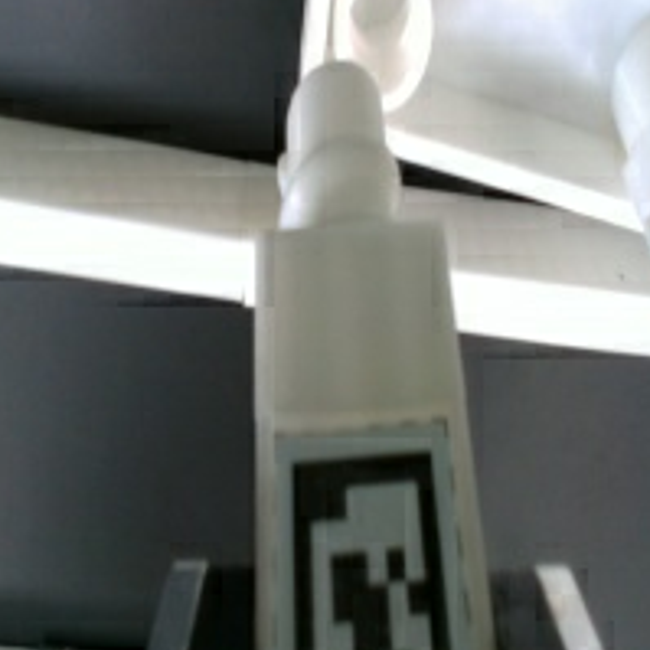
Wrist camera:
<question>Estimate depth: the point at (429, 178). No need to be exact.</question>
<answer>approx. 9 in</answer>
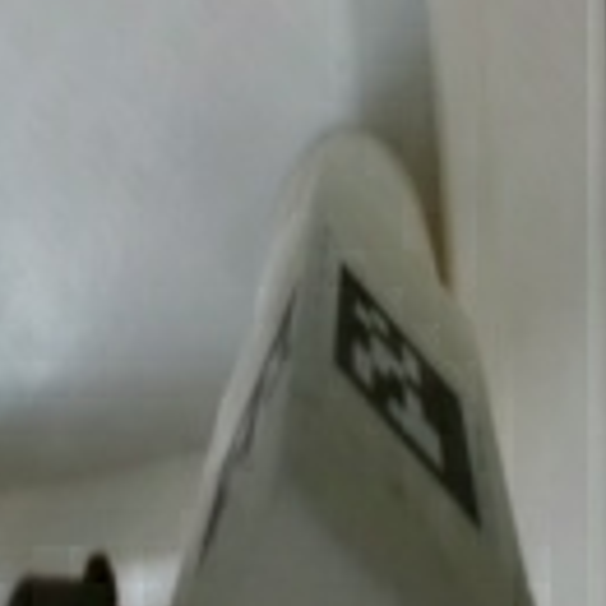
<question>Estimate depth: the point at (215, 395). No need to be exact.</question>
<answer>approx. 6 in</answer>
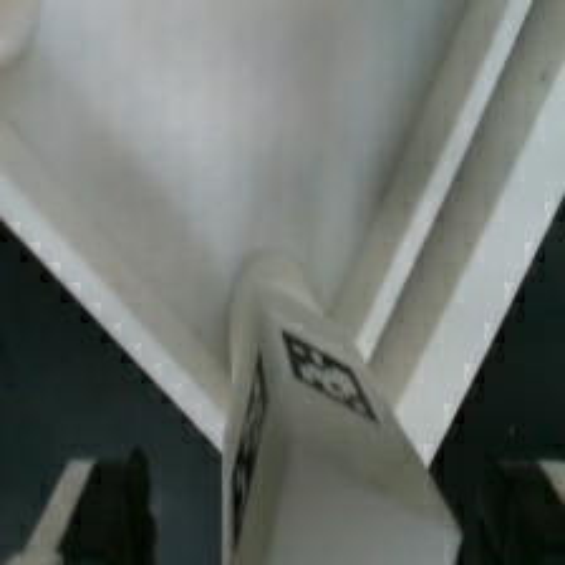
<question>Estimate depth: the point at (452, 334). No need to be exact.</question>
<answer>approx. 6 in</answer>
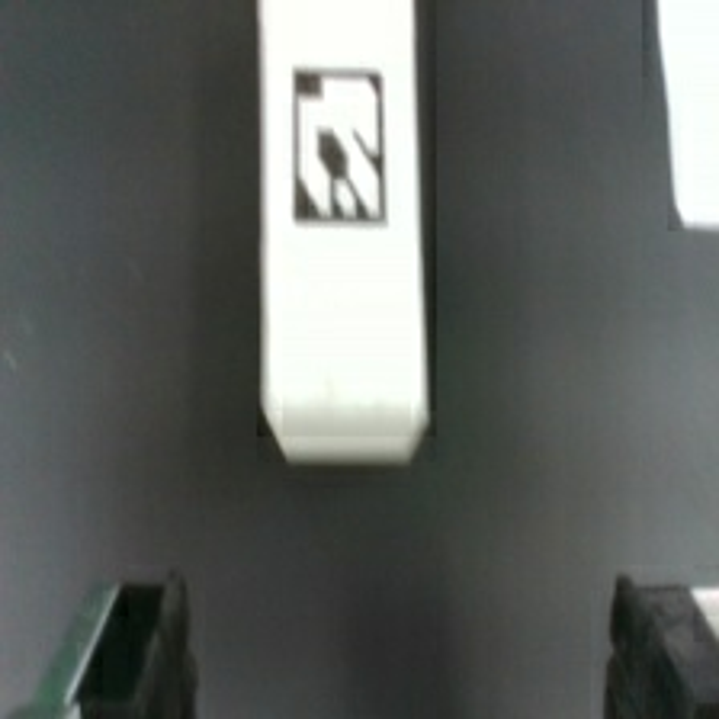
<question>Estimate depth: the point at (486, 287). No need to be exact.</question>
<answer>approx. 5 in</answer>
